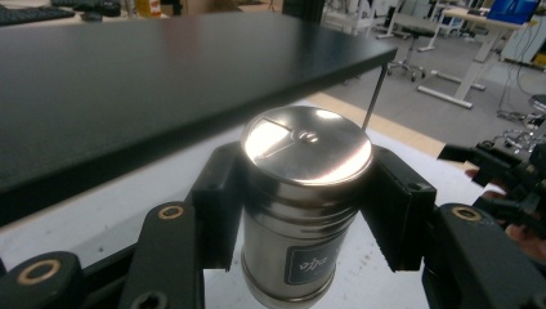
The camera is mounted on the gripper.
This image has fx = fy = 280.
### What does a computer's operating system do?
It manages the computer's hardware and lets other programs run on it.

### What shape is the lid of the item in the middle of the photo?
The lid is round.

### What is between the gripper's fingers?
A silver metal canister

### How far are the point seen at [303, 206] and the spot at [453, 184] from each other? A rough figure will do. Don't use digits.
fifty-one centimetres

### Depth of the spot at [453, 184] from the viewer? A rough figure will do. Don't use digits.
forty-eight centimetres

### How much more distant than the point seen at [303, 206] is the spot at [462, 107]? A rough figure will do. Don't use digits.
two hundred thirty-nine centimetres

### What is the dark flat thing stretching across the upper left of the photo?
A black shelf or raised board

